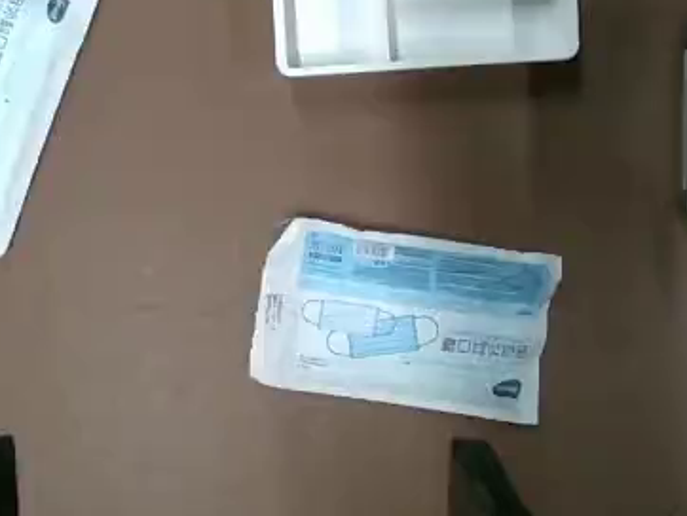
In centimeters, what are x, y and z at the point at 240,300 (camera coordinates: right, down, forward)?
(-8.9, 3.6, 62.5)

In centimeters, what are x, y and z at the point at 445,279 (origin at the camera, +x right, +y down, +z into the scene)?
(8.2, 1.7, 62.0)

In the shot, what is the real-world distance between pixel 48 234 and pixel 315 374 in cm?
25.7

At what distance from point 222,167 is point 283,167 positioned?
5.1 cm

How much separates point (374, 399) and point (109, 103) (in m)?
0.34

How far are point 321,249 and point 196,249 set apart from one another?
10.6cm

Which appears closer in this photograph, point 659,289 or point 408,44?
point 408,44

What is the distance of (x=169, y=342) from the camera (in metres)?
0.63

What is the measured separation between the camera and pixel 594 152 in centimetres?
62.5

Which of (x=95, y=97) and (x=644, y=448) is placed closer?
(x=95, y=97)

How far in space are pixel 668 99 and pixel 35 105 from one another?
52.4 cm

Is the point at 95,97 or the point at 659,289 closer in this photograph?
the point at 95,97

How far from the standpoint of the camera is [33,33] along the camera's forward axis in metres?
0.58

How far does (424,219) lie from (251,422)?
0.23 meters

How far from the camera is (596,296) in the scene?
641 millimetres

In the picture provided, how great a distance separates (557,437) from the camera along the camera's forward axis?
656mm

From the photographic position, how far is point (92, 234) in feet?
2.00

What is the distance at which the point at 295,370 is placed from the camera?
629mm

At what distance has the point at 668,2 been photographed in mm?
611

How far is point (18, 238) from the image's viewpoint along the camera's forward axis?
0.61 m

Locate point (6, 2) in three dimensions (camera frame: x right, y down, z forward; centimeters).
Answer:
(-27.9, -21.1, 57.4)
